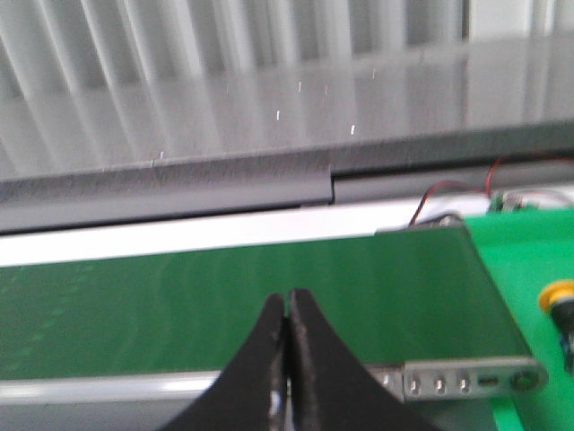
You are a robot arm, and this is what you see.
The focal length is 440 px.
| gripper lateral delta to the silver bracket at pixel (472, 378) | Right by 10.4 centimeters. |
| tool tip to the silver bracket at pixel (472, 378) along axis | 10.1 centimeters. |
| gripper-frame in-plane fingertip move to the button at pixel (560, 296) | Right by 19.7 centimeters / down by 10.3 centimeters. |
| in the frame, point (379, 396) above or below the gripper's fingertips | Below. |
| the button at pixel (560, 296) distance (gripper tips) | 28.4 centimeters. |
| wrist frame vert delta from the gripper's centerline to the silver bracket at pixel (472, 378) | Down by 10.9 centimeters. |
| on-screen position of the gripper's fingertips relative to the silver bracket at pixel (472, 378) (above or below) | Above. |
